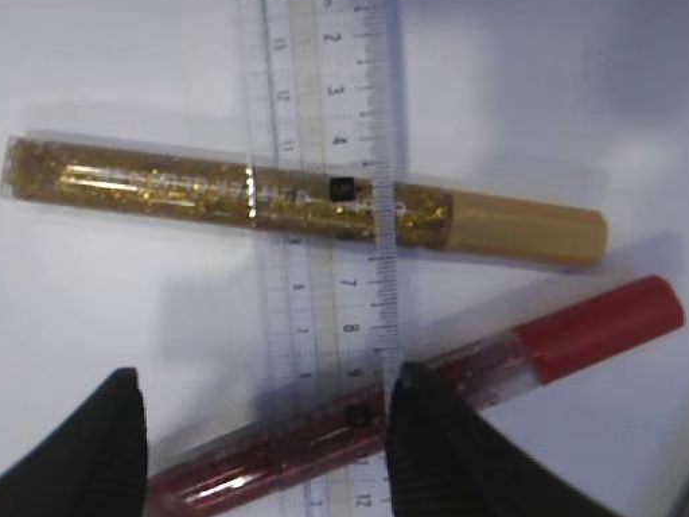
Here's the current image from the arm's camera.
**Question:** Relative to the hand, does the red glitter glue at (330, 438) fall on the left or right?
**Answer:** It's right for the red glitter glue at (330, 438).

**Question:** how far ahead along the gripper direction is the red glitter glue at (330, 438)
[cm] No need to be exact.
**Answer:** Close to 2 cm.

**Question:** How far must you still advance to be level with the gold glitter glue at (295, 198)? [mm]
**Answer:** I'd say 34 mm.

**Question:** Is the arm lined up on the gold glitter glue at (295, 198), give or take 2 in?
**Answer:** yes

